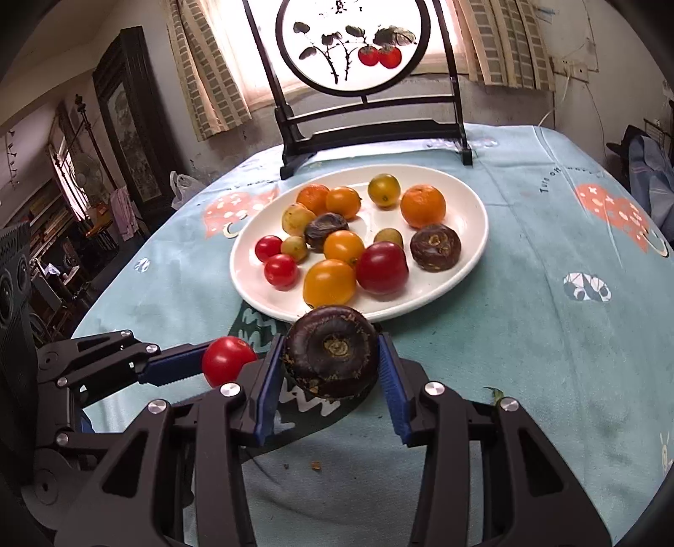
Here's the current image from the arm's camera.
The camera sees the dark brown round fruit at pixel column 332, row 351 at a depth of 4.2in.
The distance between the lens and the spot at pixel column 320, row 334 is 4.3in.
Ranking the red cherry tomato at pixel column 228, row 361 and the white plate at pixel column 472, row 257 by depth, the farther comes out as the white plate.
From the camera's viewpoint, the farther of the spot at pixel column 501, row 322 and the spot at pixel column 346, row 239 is the spot at pixel column 346, row 239.
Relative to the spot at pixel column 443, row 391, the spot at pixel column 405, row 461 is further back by 1.5in.
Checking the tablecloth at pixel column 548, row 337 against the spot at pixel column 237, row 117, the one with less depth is the tablecloth at pixel column 548, row 337.
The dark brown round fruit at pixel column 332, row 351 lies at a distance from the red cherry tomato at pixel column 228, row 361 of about 2.0in.
